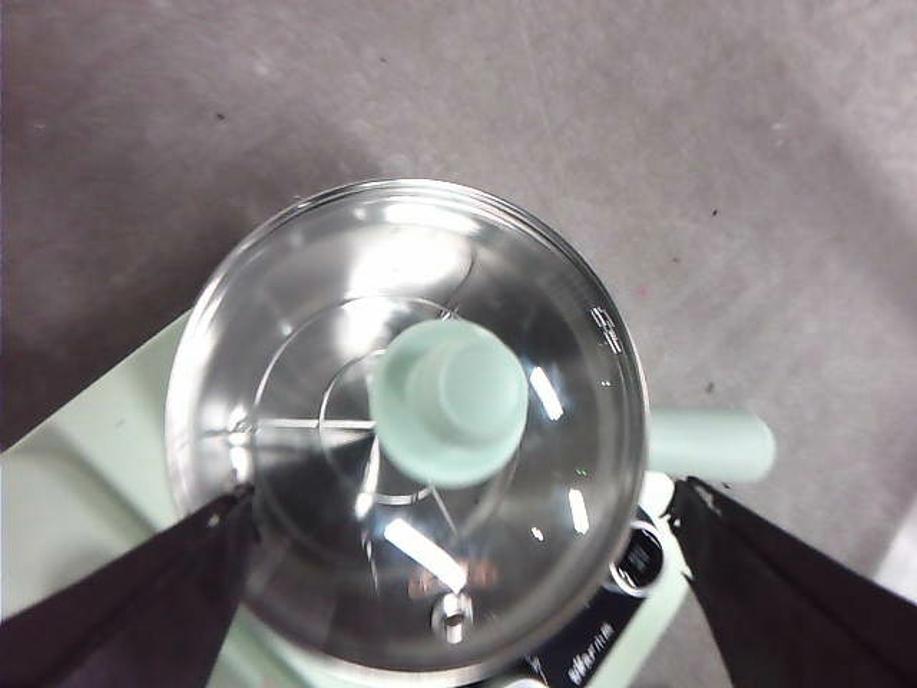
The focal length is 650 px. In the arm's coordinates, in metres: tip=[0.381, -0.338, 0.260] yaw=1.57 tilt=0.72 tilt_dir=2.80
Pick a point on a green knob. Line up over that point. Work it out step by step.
Green knob: at (447, 400)
Where the gripper would land: (391, 523)
Gap right in the picture: about 0.005 m
Gap up in the picture: about 0.028 m
Picture right, in the arm's axes = (cos(yaw), sin(yaw)) = (cos(1.57), sin(1.57)) = (0.001, 1.000)
Picture up, in the arm's axes = (-sin(yaw), cos(yaw)) = (-1.000, 0.001)
Move = gap right * picture right + gap up * picture up = 0.005 * (0.001, 1.000) + 0.028 * (-1.000, 0.001) = (-0.028, 0.005) m
Target = tip + move = (0.381, -0.338) + (-0.028, 0.005) = (0.353, -0.333) m
Length of the move = sqrt((-0.028)^2 + 0.005^2) = 0.028 m
Already lined up (within 0.02 m)? 0.028 >= 0.02, so no
